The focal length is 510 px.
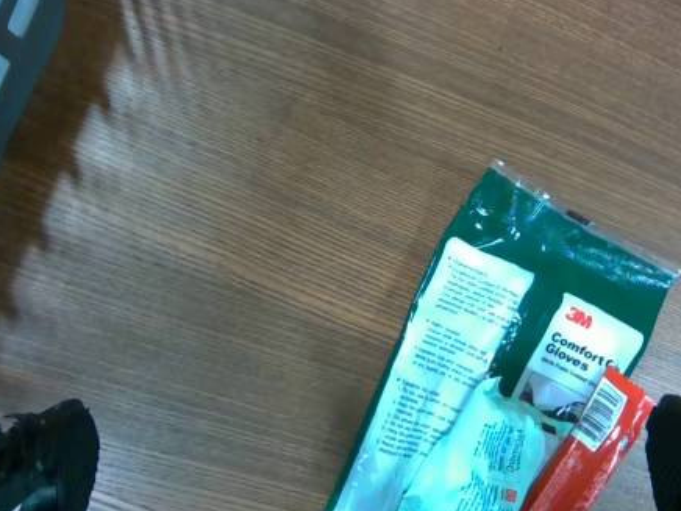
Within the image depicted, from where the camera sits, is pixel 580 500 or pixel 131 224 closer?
pixel 580 500

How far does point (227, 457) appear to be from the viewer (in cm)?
26.9

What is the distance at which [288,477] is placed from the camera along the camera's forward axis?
0.893 feet

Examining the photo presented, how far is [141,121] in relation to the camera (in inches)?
10.29

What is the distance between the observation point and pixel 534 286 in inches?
10.37

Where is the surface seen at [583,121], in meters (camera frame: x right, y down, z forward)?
(0.140, -0.078, 0.279)

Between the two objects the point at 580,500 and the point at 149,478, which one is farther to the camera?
the point at 149,478

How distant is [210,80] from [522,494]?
0.253 metres

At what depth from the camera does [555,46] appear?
277mm

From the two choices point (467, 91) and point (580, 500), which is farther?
point (467, 91)

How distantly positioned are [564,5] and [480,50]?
0.059m

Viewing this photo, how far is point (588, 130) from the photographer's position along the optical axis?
0.918 ft

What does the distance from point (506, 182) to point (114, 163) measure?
0.201 meters

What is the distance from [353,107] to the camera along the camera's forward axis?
26.9 cm

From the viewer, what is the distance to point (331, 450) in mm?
273

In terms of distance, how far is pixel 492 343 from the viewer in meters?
0.263

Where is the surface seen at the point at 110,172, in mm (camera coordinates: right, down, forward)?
(-114, -41, 261)

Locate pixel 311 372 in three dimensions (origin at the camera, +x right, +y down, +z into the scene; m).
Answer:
(-0.015, 0.062, 0.271)

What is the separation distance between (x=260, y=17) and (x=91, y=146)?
106mm

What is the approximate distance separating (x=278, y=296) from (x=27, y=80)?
15.5cm

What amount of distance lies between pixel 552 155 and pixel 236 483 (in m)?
0.247
